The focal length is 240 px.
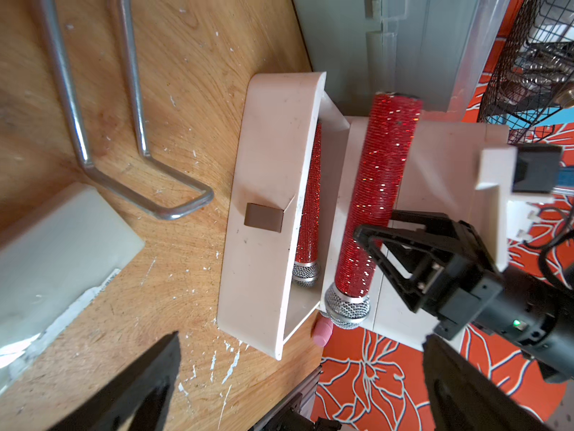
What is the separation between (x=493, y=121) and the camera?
42.0 centimetres

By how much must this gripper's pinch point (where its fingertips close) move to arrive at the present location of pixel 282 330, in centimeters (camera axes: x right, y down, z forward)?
(-0.8, 5.9, 14.6)

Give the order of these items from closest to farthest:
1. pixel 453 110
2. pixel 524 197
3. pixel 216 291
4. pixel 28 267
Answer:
1. pixel 28 267
2. pixel 524 197
3. pixel 216 291
4. pixel 453 110

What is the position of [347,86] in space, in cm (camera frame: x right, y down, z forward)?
(8.6, -17.2, 33.5)

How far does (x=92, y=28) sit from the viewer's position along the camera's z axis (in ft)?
0.42

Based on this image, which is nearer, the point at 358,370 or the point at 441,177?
the point at 441,177

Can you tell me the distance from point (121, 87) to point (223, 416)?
1.189 ft

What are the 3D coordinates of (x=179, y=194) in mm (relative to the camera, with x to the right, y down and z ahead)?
(-86, -16, 198)

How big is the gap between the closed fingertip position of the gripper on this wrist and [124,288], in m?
0.14

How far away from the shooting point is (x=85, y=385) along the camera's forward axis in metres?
0.16

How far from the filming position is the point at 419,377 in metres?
0.73

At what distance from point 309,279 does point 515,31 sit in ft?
1.54

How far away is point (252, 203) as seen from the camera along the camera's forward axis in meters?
0.23

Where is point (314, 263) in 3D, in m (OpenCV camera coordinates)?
(0.042, 0.066, 0.360)

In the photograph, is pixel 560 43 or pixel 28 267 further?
pixel 560 43

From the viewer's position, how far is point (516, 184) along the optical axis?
174 mm

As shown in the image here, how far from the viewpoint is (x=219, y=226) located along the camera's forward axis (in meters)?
0.25

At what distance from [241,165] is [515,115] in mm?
456

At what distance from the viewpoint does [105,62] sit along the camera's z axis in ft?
0.45

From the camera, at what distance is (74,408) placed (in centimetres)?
16.1

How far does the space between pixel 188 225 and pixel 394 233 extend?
181 millimetres

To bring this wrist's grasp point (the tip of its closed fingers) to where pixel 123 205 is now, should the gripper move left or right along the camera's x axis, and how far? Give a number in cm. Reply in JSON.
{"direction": "left", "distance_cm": 11.0}

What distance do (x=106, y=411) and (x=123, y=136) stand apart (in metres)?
0.14

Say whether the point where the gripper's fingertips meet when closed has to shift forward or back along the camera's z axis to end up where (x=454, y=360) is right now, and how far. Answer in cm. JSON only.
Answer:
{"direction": "back", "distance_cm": 2.3}

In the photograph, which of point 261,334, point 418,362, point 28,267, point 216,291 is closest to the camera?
point 28,267

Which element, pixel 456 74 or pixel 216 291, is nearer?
pixel 216 291

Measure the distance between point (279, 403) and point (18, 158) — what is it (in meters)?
0.57
